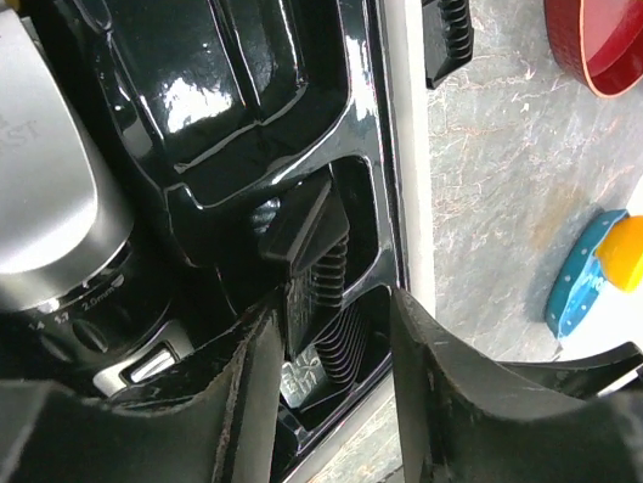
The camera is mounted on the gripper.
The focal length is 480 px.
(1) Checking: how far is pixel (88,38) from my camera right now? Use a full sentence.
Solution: Pixel (88,38) has a depth from the camera of 9.0 centimetres.
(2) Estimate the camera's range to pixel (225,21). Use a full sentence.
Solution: The estimated depth of pixel (225,21) from the camera is 10.6 centimetres.
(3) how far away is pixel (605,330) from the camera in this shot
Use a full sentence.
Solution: Seen from the camera, pixel (605,330) lies at a depth of 77.2 centimetres.
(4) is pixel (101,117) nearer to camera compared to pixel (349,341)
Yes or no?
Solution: Yes.
